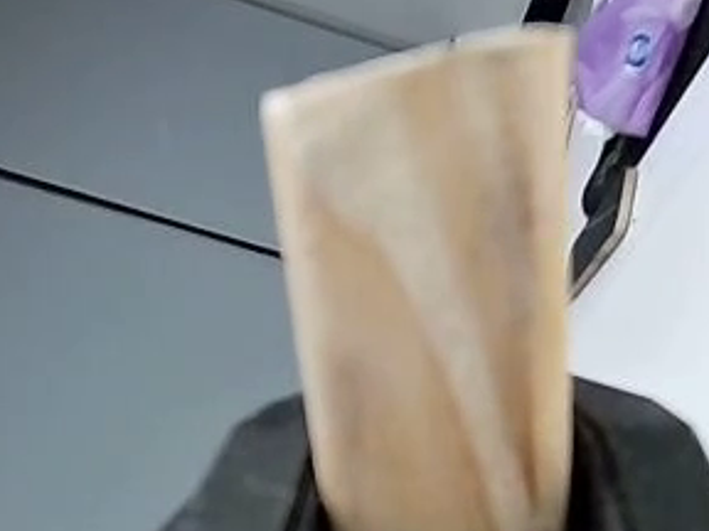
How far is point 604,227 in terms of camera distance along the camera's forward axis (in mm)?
633

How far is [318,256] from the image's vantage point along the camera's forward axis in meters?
0.065

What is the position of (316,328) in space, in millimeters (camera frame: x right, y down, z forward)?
(-3, 6, 66)

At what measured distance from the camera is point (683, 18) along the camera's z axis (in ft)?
1.912

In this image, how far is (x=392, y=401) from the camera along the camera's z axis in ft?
0.213

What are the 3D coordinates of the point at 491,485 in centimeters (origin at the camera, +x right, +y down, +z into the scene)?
(1.2, 2.0, 6.4)

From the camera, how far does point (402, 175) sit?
6.4 cm

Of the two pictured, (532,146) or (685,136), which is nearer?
(532,146)

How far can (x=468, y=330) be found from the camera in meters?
0.064

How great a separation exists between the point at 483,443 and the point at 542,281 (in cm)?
1.5

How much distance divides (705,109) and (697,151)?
0.037 metres

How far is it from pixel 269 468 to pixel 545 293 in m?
0.030

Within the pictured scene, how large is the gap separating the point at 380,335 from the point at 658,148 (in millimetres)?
575

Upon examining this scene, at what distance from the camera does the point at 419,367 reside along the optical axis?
64 mm

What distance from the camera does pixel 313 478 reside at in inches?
2.74

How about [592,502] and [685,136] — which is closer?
[592,502]

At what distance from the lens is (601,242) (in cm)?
61.8

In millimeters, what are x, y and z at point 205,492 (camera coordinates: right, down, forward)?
(-13, 21, 67)
